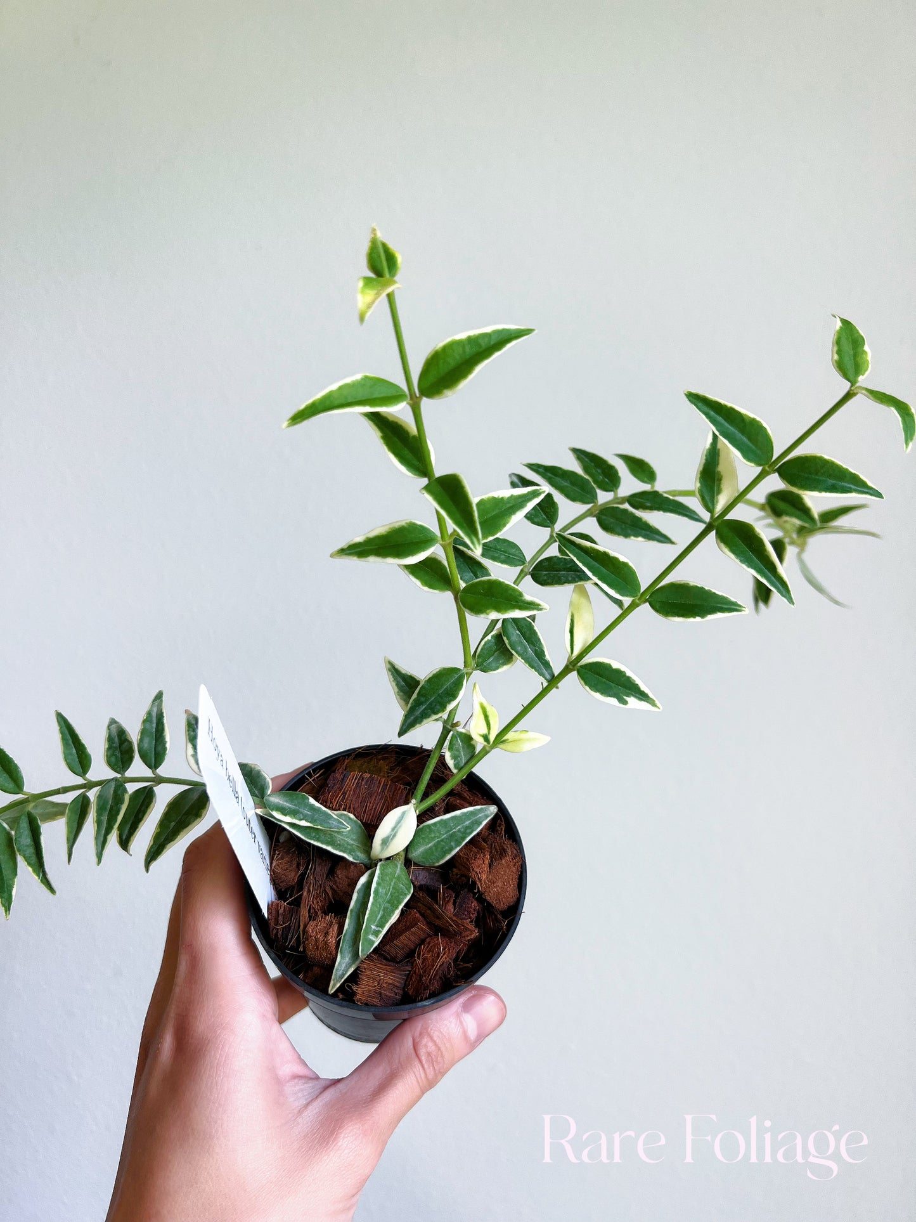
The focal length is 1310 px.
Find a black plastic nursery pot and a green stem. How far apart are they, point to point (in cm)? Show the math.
Black plastic nursery pot: at (392, 1014), depth ≈ 45.4 cm
Green stem: at (442, 522), depth ≈ 39.1 cm
Offset across the image ≈ 16.7 cm
Depth offset = 45.4 − 39.1 = 6.3 cm
Distance = √(offset across the image² + depth offset²) = √(16.7² + 6.3²) = 17.8 cm
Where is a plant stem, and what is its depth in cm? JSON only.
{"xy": [640, 599], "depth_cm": 41.4}
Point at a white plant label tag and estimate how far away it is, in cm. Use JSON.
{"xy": [233, 801], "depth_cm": 40.9}
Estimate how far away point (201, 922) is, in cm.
48.1
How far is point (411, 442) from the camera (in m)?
0.370
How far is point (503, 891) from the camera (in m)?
0.468
